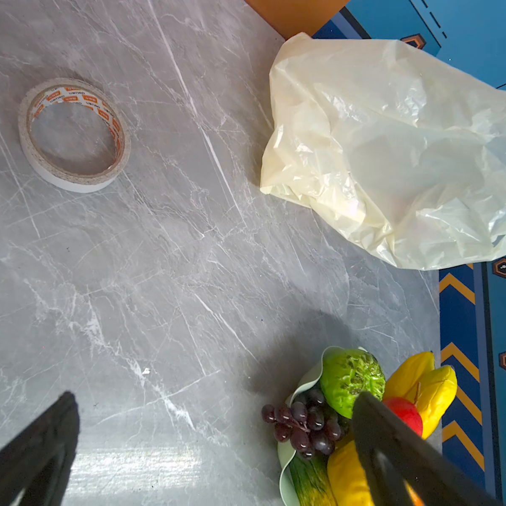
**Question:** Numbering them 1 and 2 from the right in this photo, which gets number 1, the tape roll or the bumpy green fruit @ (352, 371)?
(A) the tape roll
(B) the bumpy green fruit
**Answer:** B

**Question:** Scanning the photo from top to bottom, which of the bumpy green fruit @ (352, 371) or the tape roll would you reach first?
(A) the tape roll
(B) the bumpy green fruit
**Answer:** A

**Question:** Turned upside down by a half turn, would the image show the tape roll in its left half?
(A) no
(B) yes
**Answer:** A

